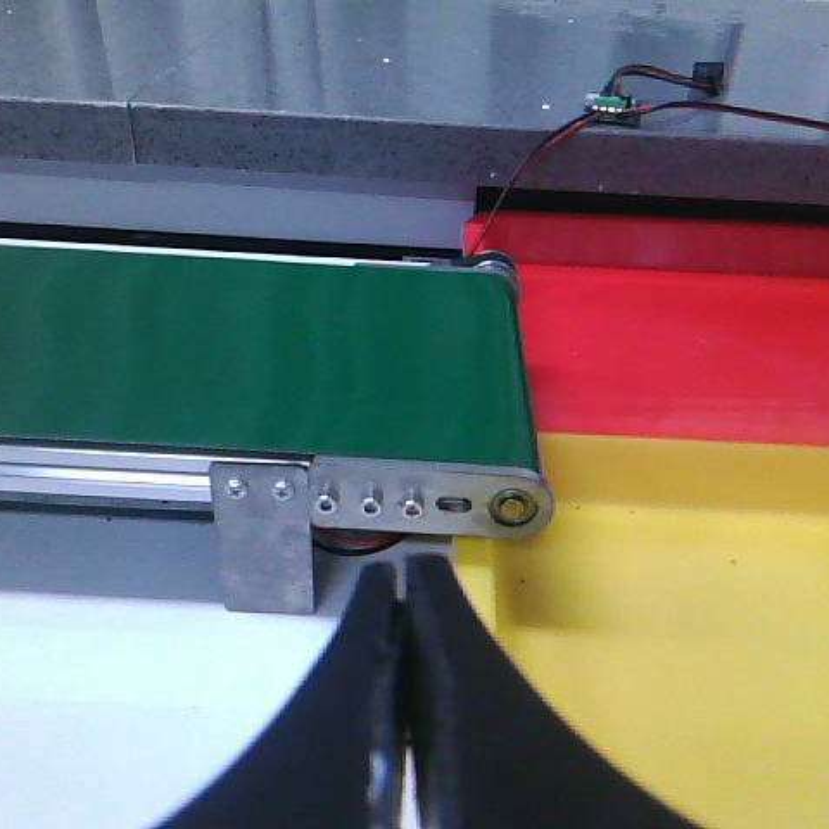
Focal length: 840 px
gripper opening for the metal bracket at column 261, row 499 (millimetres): 33
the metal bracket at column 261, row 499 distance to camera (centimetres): 29.1
